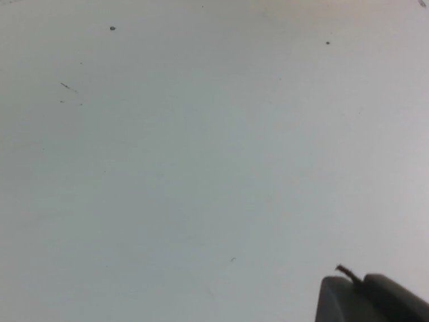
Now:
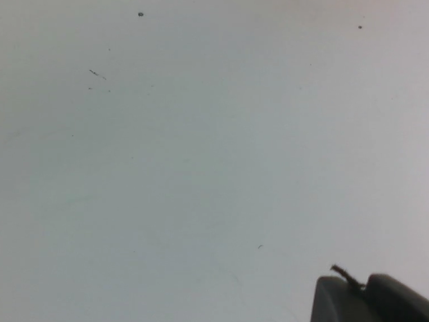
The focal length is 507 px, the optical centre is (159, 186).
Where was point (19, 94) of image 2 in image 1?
out of view
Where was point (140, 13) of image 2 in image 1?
[111, 28]
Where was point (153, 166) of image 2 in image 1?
[125, 179]
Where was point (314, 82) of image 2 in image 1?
[283, 96]
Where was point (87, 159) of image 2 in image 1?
[59, 173]
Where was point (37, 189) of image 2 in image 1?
[7, 204]
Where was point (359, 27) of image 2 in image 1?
[327, 43]
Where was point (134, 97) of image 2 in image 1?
[106, 111]
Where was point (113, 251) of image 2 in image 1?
[85, 266]
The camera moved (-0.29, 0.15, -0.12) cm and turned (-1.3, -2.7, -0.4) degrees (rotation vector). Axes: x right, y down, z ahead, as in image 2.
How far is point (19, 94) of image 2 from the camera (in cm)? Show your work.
Same point in image 1: out of view, so can't triangulate
Estimated depth ≈ 38.1 cm
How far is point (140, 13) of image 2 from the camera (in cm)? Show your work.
Same point in image 1: (111, 28)
Lens distortion: small
With the camera's turn undone = (111, 28) rotated by (1.3, 2.7, 0.4) degrees = (136, 16)
Disparity in x = 136 − 140 = -4 px, too small to triangulate
Estimated depth ≈ 40.5 cm
